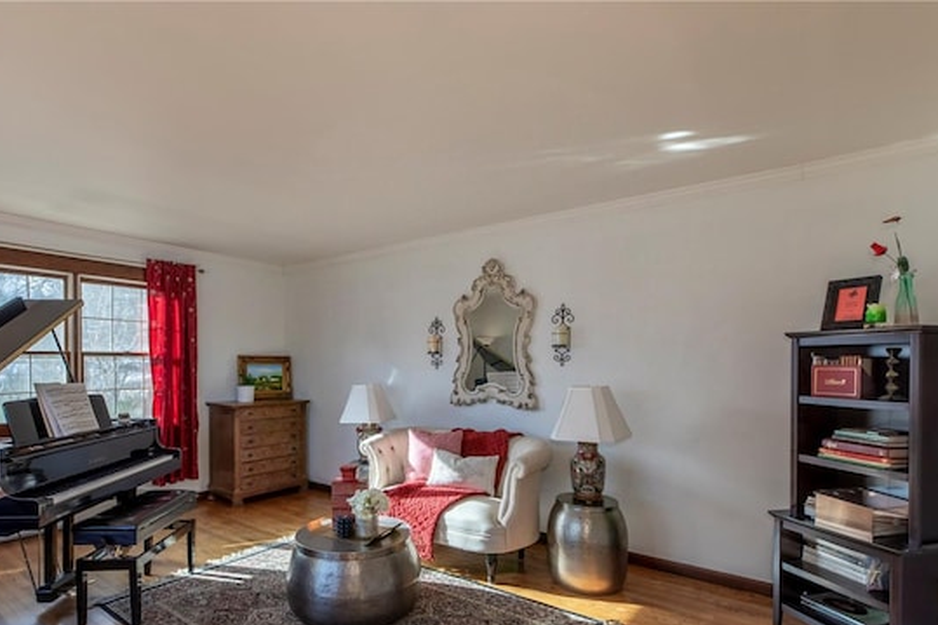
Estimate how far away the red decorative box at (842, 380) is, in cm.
255.7
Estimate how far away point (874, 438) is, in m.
2.414
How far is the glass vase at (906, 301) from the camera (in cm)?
242.6
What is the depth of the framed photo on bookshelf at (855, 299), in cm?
263.9
